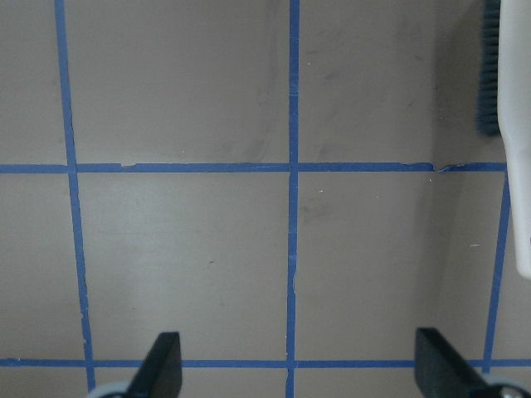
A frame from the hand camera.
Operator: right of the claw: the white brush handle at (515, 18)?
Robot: yep
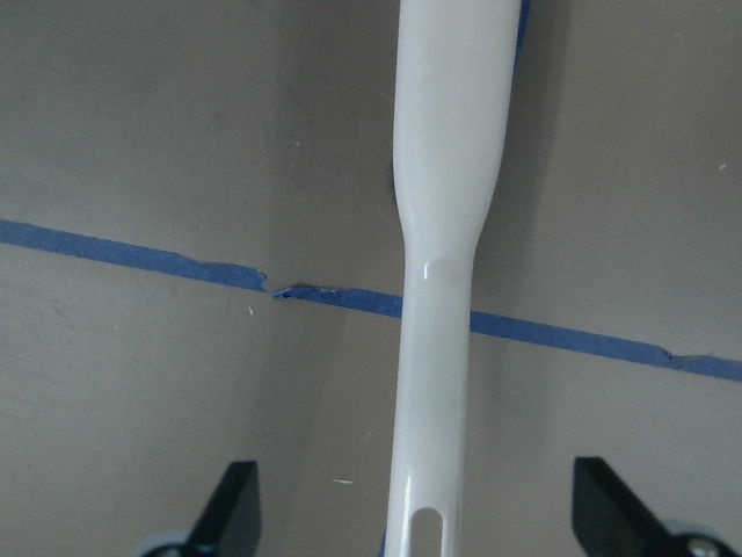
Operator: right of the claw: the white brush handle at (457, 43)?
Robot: yep
